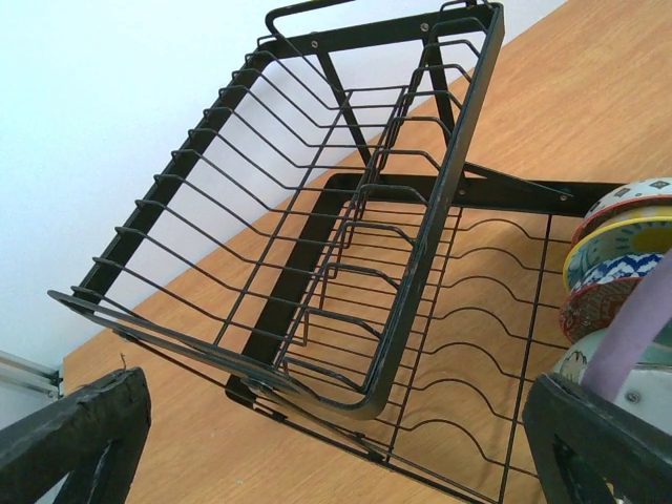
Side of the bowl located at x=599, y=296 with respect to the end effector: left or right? right
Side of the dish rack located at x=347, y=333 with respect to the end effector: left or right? right
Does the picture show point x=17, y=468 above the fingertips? no
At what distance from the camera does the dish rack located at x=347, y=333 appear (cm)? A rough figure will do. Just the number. 45
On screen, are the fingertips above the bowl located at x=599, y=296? no
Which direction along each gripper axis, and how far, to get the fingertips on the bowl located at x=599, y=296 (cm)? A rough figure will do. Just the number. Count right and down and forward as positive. [18, 8, 17]
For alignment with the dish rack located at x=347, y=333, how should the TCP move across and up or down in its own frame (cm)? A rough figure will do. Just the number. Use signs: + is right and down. [1, 21]
